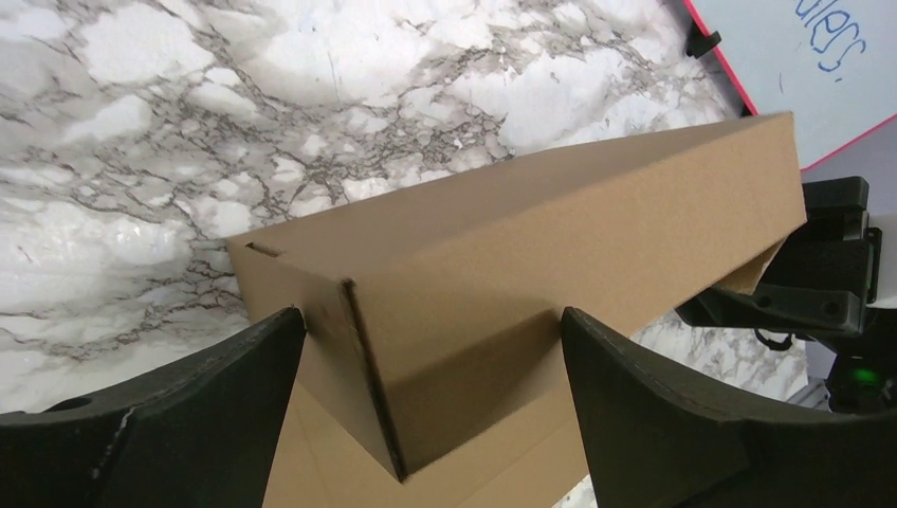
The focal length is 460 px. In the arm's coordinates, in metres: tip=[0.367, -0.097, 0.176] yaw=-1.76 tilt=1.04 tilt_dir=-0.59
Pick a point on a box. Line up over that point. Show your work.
Box: pixel (431, 274)
Going straight down, the gripper lands at: (430, 317)
Offset right in the image ≈ -0.011 m
Offset up in the image ≈ 0.013 m
Image right, in the arm's axes = (cos(yaw), sin(yaw)) = (cos(-1.76), sin(-1.76)) = (-0.188, -0.982)
Image up, in the arm's axes = (-sin(yaw), cos(yaw)) = (0.982, -0.188)
Move = offset right × image right + offset up × image up = -0.011 × (-0.188, -0.982) + 0.013 × (0.982, -0.188) = (0.015, 0.008) m
New position = tip + move = (0.367, -0.097) + (0.015, 0.008) = (0.382, -0.089) m
Distance to move = √(0.015² + 0.008²) = 0.017 m
Lined up already (within 0.02 m)? 0.017 < 0.02, so yes
